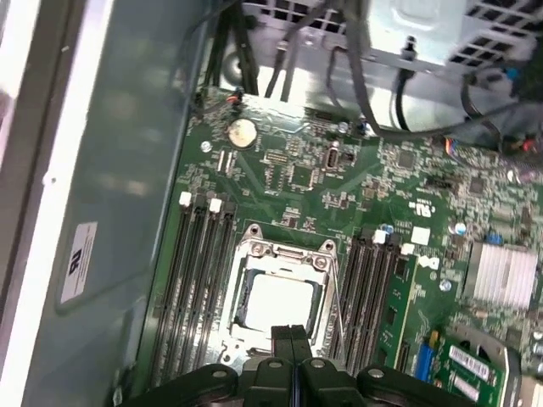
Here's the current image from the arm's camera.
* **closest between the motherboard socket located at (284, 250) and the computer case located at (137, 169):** The computer case
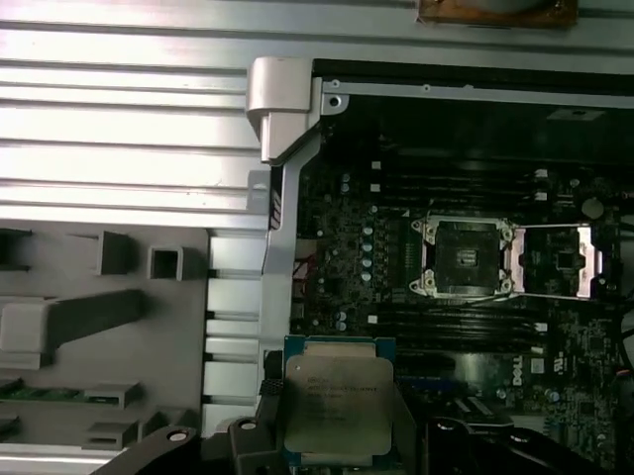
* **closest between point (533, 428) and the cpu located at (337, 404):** The cpu located at (337, 404)
